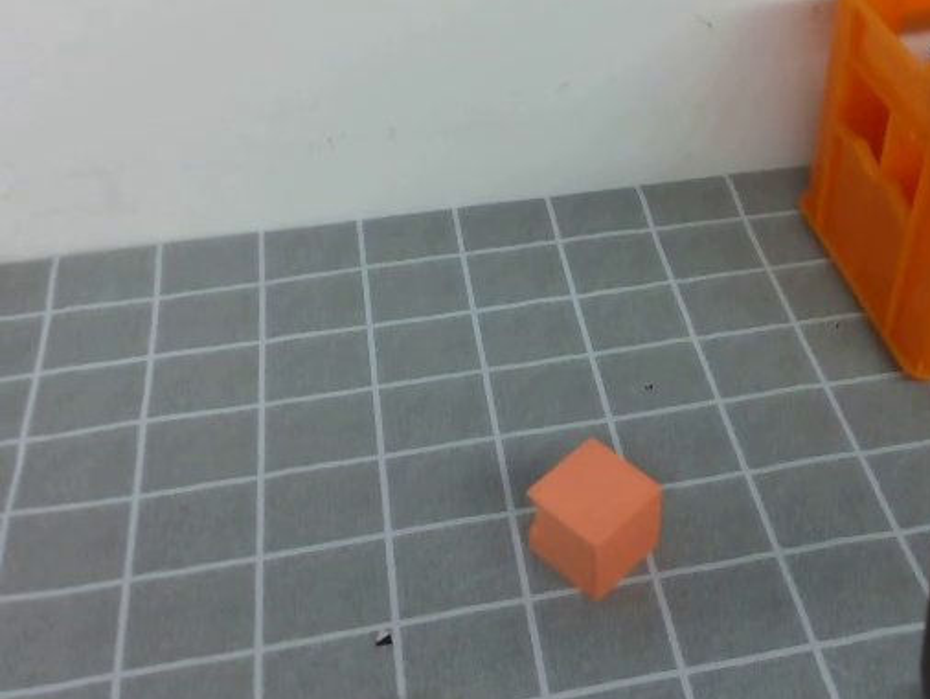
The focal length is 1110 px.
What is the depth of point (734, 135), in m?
0.61
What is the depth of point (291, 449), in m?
0.49
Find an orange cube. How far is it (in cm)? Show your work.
Position in the image: (596, 515)
Endpoints: (551, 567), (635, 467)
Size in the image = √((635 − 551)² + (567 − 467)²) = 131 px
True size ≈ 5.3 cm
Depth = focal length × true size ÷ size in the image = 1110 × 5.3 ÷ 131 = 44.9 cm
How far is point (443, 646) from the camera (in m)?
0.42
